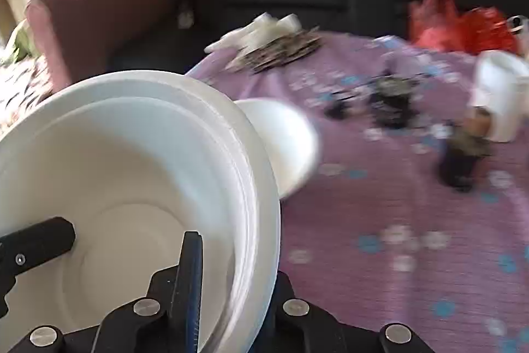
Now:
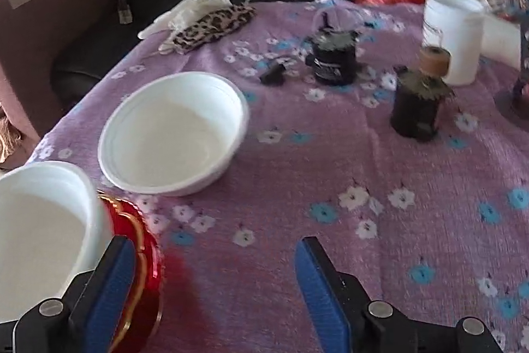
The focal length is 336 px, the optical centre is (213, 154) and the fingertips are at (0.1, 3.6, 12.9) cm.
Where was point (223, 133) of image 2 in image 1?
[290, 160]
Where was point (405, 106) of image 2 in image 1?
[450, 158]
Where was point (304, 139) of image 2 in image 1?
[360, 175]
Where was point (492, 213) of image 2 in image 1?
[509, 264]
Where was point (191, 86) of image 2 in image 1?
[265, 112]
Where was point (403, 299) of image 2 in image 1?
[422, 327]
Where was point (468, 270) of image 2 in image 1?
[481, 310]
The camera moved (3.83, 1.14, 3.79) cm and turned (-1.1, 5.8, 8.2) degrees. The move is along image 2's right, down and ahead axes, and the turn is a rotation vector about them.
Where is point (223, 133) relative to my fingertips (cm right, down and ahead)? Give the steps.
In image 1: (290, 160)
Lens distortion: small
Without the rotation = (290, 160) rotated by (1.1, -5.8, -8.2) degrees = (255, 145)
Shift in x = 255 - 223 = 32 px
Pixels from centre = 255 - 213 = 42 px
Depth = (focal length * move right - pixels from centre * move ahead) / shift = (336 * 3.83 - 42 * 3.79) / 32 = (1286.88 - 159.18) / 32 = 1127.7 / 32 = 35.2 cm
Right of the camera = (x - centre x) * depth / focal length = (223 - 213) * 35.2 / 336 = 1.0 cm
Down from the camera = (y - centre y) * depth / focal length = (133 - 154) * 35.2 / 336 = -2.2 cm
Offset = (right, down, depth) - fingertips = (1.0, -2.2, 35.2) - (0.1, 3.6, 12.9) = (0.9, -5.8, 22.3) cm
Between the fingers? no
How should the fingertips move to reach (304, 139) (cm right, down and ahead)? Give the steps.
In image 1: (360, 175)
Lens distortion: too large to triangulate
Estimated depth ≈ 34.2 cm
Right of the camera ≈ 9.6 cm
Down from the camera ≈ -1.6 cm
Offset = (right, down, depth) - fingertips = (9.6, -1.6, 34.2) - (0.1, 3.6, 12.9) = (9.5, -5.2, 21.3) cm
Between the fingers? no
